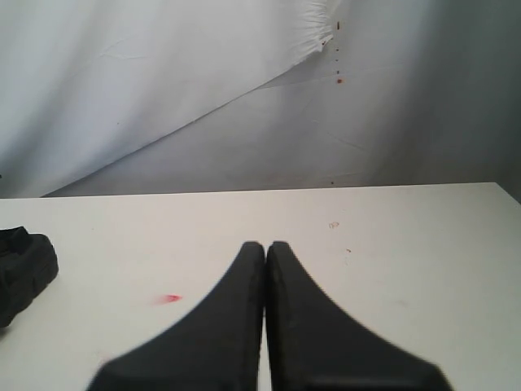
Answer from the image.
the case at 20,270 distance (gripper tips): 0.401 m
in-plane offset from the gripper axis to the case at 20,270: left: 0.249 m, down: 0.164 m
